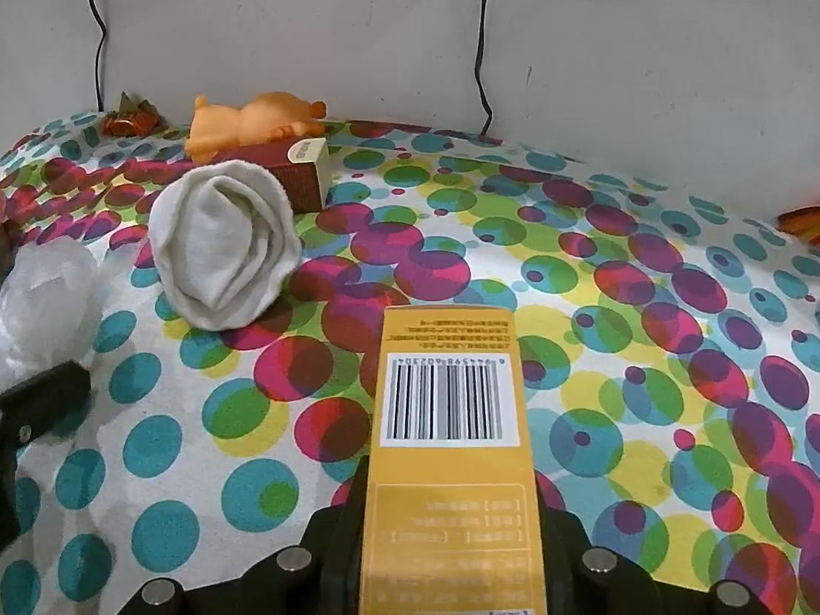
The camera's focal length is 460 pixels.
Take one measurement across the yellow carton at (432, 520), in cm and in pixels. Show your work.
Physical size ≈ 2.9 cm
Edge pixels: (364, 520), (538, 520)
Size in the image = 538 - 364 = 174 px
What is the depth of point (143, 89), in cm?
28.7
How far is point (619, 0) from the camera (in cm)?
17.5
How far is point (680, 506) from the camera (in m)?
0.124
